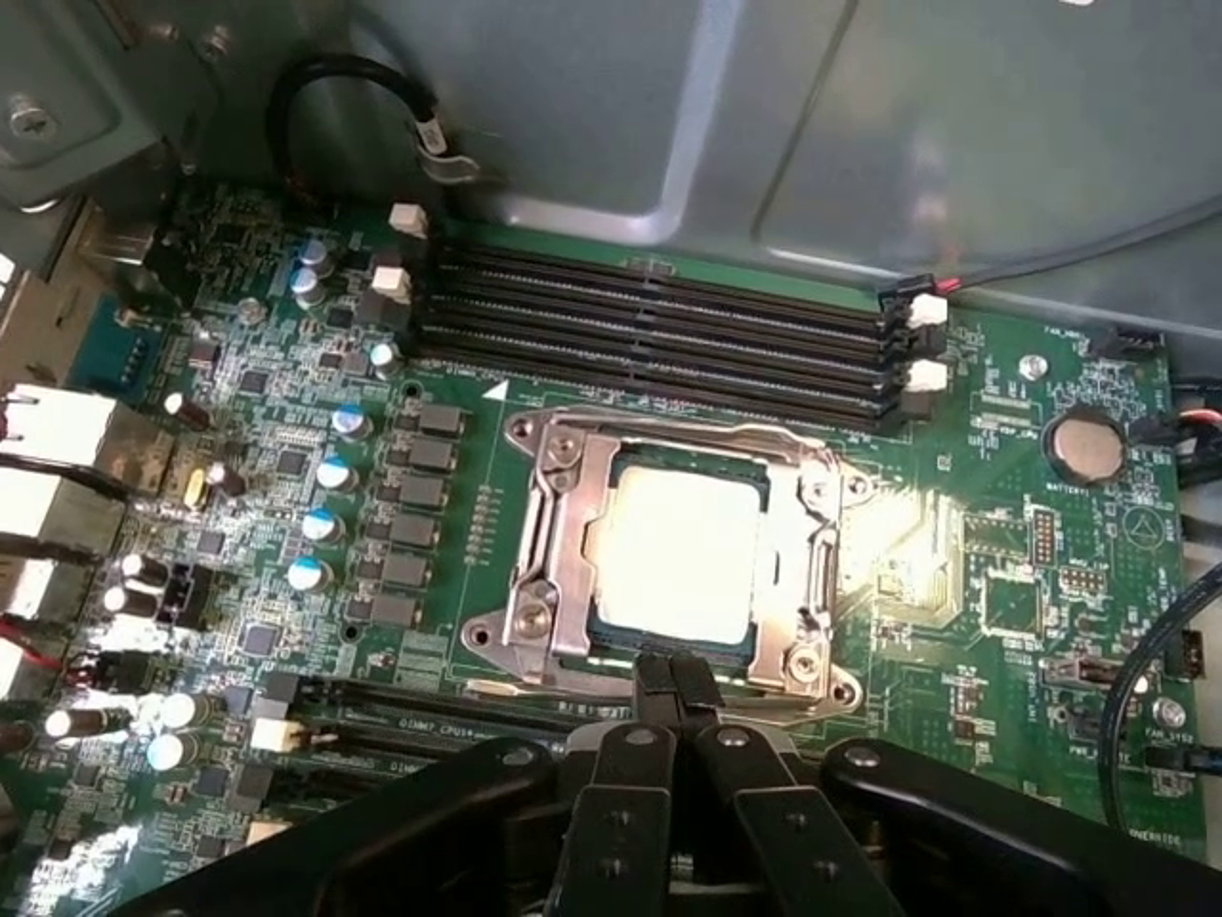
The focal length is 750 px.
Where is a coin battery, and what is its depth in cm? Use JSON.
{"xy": [1087, 446], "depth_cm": 21.2}
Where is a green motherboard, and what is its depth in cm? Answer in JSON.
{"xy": [995, 554], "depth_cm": 20.5}
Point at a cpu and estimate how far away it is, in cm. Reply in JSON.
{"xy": [678, 554], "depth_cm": 19.1}
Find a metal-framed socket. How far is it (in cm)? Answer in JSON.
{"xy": [545, 480], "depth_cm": 19.8}
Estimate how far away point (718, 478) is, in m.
0.201
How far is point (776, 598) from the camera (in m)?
0.191
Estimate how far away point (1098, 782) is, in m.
0.190
